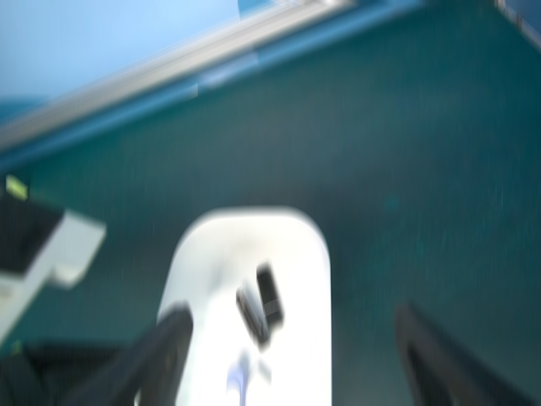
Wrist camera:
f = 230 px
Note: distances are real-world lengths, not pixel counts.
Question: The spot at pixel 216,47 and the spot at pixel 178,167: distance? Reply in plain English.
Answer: Roughly 21.1 cm.

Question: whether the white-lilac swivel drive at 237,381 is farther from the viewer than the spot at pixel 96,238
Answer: yes

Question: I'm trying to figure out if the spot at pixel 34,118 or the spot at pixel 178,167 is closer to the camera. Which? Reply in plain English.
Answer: Closer: the spot at pixel 178,167

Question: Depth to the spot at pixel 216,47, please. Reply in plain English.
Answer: Somewhere near 40.4 cm.

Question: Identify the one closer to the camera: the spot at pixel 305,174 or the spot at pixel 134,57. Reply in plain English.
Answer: Pretty sure it's the spot at pixel 305,174.

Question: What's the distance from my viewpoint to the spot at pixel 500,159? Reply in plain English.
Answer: The depth is 23.9 cm.

